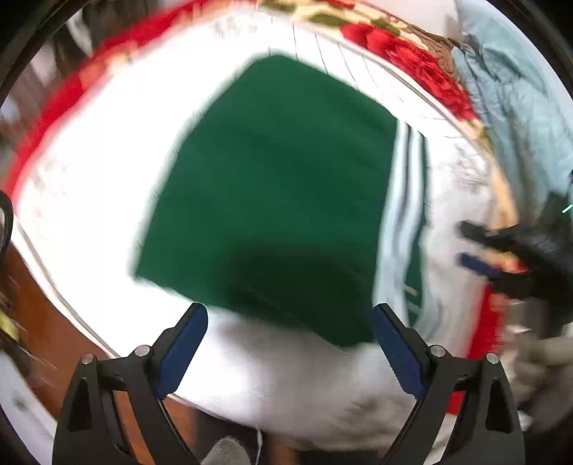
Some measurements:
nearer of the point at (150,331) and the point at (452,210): point at (150,331)
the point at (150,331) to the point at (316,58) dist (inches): 23.3
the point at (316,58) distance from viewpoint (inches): 14.2
